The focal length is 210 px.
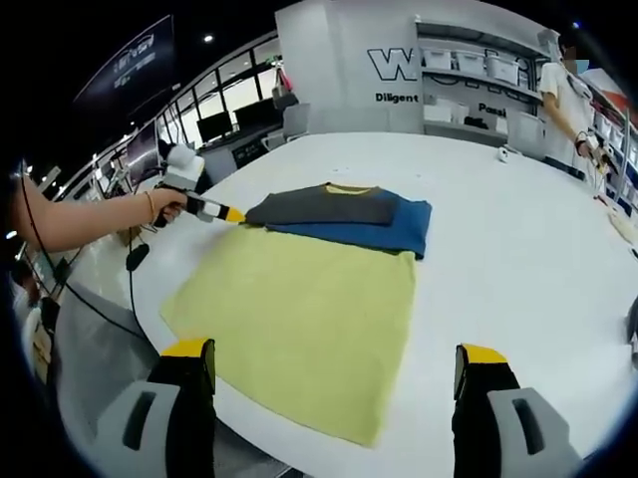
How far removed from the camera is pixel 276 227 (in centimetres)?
37.8

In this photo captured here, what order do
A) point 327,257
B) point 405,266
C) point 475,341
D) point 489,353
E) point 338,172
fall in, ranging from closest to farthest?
point 489,353
point 475,341
point 405,266
point 327,257
point 338,172

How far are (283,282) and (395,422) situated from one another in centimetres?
21.9

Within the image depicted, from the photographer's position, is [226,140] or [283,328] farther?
[226,140]

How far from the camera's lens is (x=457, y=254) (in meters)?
0.268

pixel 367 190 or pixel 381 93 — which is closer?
pixel 367 190

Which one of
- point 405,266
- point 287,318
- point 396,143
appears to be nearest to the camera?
point 287,318

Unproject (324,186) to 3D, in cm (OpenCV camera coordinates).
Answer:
(-1.7, -14.9, 48.0)

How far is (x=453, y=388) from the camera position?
14.1 centimetres

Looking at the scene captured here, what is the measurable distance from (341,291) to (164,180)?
0.333 meters

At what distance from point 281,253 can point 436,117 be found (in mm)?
2016

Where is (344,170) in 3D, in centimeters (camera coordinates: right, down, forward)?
(3.6, -22.1, 56.0)

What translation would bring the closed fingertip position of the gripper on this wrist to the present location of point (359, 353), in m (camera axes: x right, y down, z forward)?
(0.016, 0.049, 0.064)

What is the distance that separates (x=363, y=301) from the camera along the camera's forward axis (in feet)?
0.784

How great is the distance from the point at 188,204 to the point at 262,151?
2.279 meters

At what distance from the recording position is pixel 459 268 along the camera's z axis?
9.80 inches

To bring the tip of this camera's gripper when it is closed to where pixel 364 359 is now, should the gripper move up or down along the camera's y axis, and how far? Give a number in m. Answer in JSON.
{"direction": "down", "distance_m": 0.054}

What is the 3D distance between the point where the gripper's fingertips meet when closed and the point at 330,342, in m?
0.089

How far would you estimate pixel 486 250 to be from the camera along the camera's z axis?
262 mm

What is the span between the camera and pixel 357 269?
27.8 cm

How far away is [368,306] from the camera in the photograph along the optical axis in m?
0.233

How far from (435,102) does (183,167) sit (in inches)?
89.85

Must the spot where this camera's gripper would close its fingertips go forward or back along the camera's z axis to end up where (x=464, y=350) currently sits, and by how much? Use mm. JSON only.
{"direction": "back", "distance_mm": 44}

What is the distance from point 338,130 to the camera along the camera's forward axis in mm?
1135

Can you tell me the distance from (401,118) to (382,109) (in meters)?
1.543

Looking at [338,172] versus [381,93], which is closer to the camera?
[338,172]

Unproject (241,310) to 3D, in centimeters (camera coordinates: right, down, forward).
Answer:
(-11.9, 8.0, 25.1)
